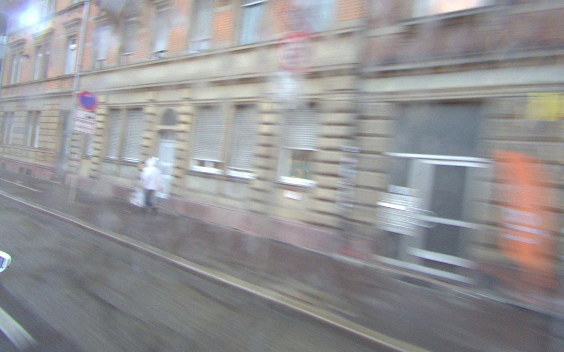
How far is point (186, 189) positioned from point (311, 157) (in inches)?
167

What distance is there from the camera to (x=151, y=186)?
8.57 meters

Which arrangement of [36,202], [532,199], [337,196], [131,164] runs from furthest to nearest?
1. [131,164]
2. [36,202]
3. [337,196]
4. [532,199]

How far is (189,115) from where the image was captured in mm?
9164

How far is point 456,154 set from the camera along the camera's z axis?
5.56 m

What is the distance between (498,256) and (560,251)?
2.61ft

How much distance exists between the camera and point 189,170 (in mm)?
9078

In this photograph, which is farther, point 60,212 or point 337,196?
point 60,212

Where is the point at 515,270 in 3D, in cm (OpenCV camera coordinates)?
(381, 138, 477)

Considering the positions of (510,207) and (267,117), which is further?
(267,117)

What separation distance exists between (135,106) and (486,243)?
1134 cm

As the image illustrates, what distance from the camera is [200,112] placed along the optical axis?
9310 mm

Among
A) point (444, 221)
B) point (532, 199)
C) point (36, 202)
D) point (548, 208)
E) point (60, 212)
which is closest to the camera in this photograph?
point (532, 199)

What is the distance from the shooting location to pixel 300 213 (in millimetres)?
6998

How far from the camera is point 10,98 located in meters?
17.3

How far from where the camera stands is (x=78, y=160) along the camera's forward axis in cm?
900

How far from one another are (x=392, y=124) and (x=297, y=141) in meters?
2.33

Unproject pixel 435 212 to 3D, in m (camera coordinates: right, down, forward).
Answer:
(2.99, 0.54, 5.70)

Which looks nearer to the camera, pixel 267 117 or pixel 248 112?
pixel 267 117

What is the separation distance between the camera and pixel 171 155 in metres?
10.1

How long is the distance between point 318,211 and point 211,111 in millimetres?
4743

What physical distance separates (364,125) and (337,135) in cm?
64

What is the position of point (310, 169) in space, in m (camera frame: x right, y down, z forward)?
(0.68, -0.36, 7.34)
